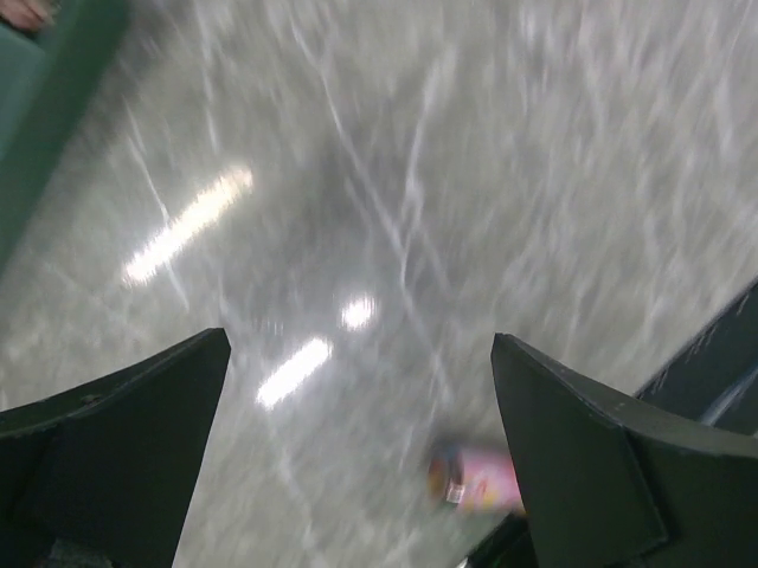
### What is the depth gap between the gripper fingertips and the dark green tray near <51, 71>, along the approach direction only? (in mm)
Approximately 121 mm.

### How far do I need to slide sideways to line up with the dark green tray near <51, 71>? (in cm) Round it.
About 14 cm left, I think.

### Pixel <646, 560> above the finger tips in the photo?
No.

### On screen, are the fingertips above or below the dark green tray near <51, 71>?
In the image, the fingertips are below the dark green tray near <51, 71>.

